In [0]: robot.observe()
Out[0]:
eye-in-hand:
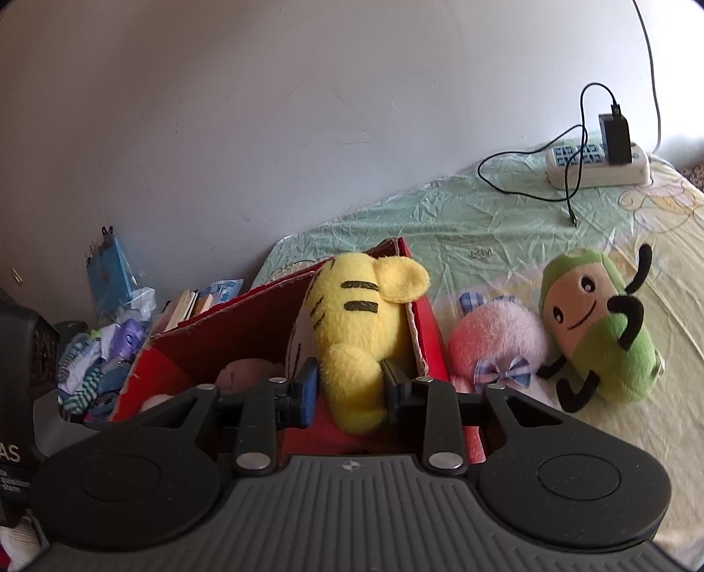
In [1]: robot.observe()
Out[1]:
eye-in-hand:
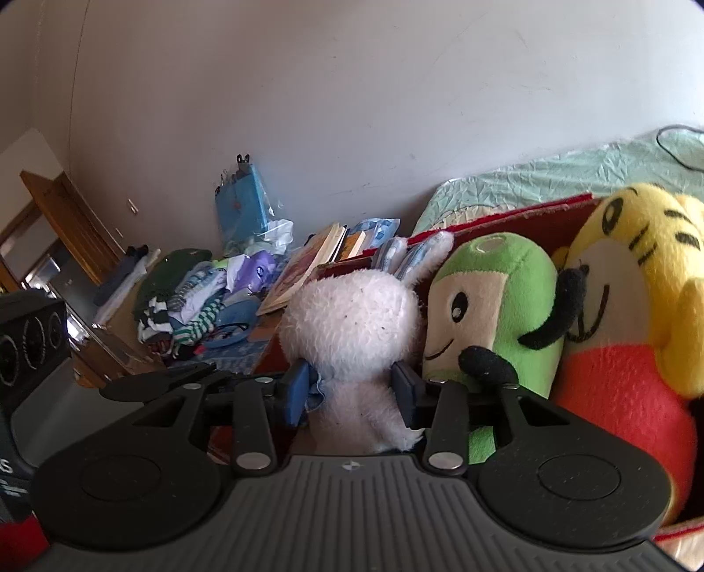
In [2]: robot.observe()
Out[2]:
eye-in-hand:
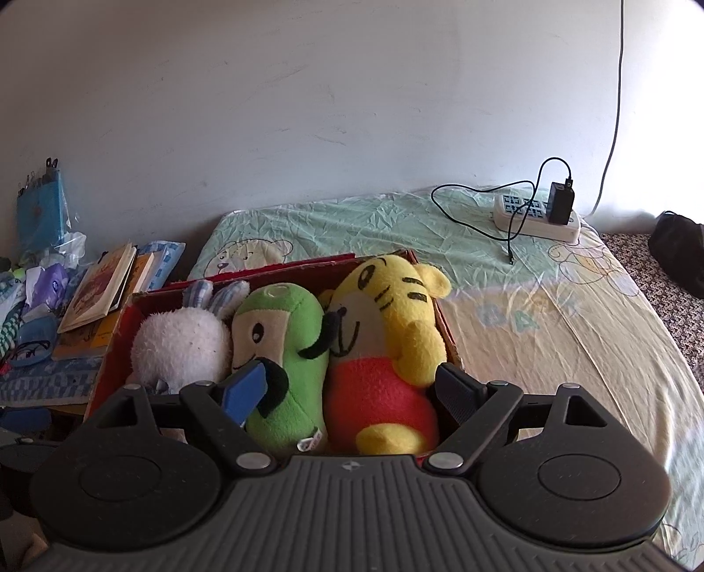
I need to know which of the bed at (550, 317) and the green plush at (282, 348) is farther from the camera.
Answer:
the bed
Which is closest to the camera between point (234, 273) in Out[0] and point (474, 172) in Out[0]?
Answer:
point (474, 172) in Out[0]
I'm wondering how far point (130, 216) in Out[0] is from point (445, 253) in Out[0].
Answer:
76.6 centimeters
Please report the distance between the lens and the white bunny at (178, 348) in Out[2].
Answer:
18.3 centimeters
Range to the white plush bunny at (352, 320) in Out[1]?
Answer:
13.7 centimeters
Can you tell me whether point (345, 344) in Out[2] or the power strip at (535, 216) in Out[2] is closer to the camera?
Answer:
point (345, 344) in Out[2]
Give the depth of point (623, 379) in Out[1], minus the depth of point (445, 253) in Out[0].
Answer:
-31.9 centimeters
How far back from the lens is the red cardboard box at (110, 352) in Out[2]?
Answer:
23.1 centimeters
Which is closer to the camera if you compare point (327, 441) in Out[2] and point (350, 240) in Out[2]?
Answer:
point (327, 441) in Out[2]
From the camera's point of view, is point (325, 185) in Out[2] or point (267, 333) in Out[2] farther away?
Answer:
point (325, 185) in Out[2]
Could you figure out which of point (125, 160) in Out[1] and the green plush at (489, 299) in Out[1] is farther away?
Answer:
point (125, 160) in Out[1]
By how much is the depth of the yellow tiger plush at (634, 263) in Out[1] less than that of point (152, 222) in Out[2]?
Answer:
57.8 centimeters
